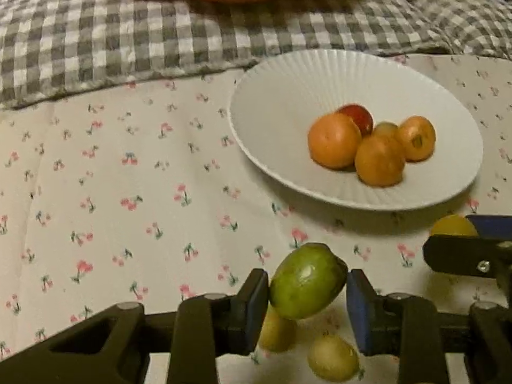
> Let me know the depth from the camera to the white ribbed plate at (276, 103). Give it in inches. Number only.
13.4
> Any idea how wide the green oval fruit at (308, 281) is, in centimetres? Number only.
3.3
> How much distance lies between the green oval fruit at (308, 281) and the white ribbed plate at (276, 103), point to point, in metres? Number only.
0.224
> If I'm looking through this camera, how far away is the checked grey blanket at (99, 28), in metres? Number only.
0.356
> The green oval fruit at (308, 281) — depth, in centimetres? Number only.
14.4
